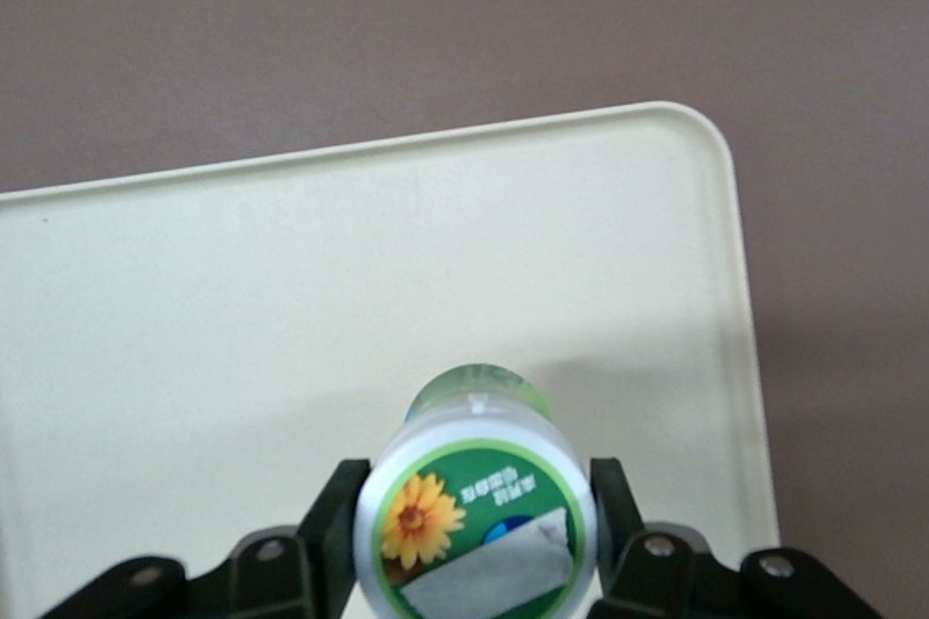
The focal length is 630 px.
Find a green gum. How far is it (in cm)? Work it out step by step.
Position in the image: (477, 526)
Edges: (378, 459), (587, 582)
Size in pixels = sqrt((587 - 378)^2 + (582 - 459)^2) = 243 px
Real size ≈ 5.2 cm
Depth = focal length * real size / size in pixels = 630 * 5.2 / 243 = 13.5 cm
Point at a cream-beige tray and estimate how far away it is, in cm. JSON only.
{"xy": [236, 297], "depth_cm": 31.1}
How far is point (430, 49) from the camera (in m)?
0.309
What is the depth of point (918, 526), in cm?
31.8
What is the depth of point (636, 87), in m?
0.310
